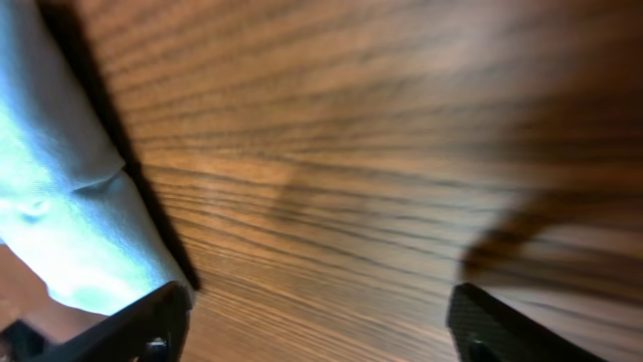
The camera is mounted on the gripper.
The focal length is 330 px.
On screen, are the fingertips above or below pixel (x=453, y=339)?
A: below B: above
B

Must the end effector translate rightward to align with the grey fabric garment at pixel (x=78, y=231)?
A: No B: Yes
A

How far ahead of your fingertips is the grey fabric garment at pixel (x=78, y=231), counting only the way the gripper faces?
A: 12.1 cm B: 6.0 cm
B

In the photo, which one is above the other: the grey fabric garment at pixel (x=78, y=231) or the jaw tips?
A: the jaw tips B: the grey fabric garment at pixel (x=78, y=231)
B

